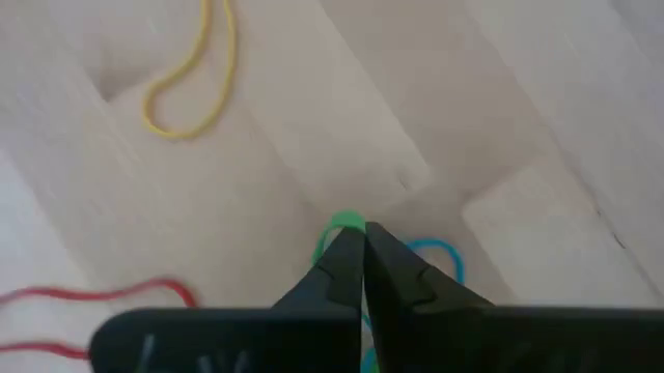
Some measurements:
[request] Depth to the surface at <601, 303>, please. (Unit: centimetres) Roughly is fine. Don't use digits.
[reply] thirteen centimetres
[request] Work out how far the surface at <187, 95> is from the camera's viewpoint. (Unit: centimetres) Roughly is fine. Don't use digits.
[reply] thirteen centimetres
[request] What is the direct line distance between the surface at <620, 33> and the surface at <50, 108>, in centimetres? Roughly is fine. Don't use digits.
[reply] twenty-three centimetres
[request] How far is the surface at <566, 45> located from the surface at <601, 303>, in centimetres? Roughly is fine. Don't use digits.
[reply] ten centimetres
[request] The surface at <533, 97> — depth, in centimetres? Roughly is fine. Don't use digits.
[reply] thirteen centimetres
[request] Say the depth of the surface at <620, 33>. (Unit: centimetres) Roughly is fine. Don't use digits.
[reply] thirteen centimetres
